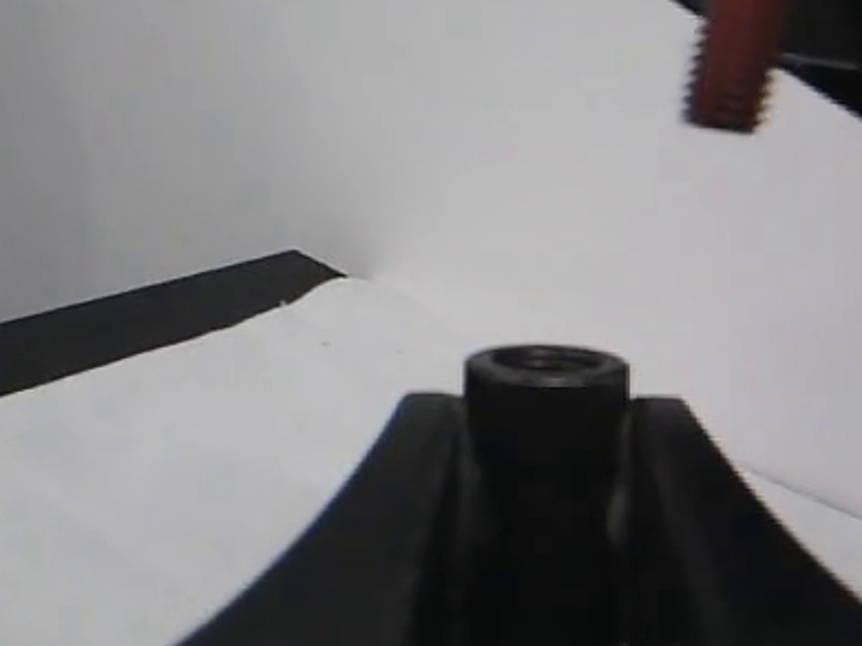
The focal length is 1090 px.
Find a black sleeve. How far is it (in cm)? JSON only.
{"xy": [544, 551], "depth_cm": 10.3}
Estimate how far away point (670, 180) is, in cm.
72.3
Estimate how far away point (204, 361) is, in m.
0.697
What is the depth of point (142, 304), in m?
0.752
